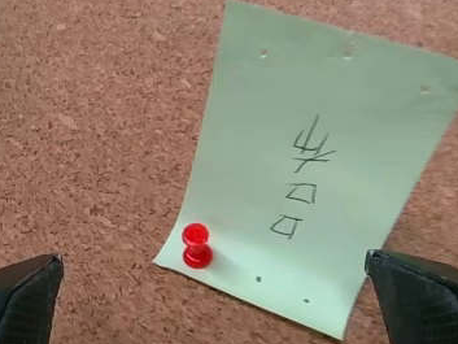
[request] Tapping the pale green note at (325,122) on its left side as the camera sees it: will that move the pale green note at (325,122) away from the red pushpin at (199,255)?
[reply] yes
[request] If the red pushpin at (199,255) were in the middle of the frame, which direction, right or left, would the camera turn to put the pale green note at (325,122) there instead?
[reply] right
